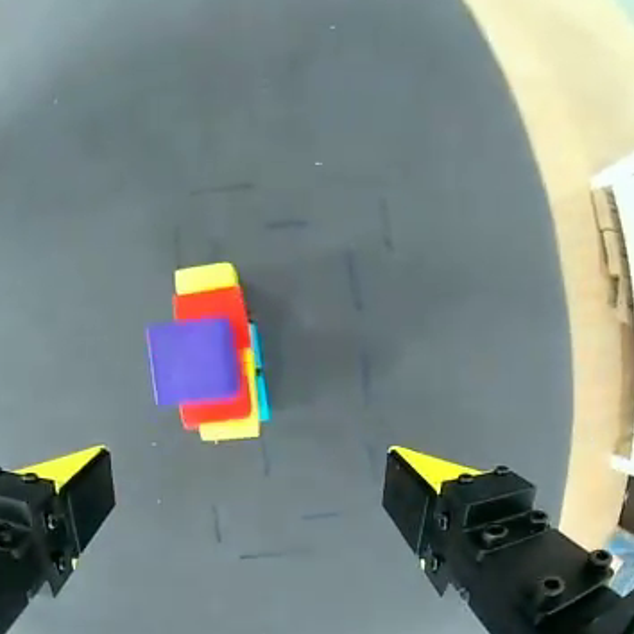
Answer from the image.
the purple cube at (192,351) est. width (m): 0.033
the purple cube at (192,351) z distance from camera (m): 0.139
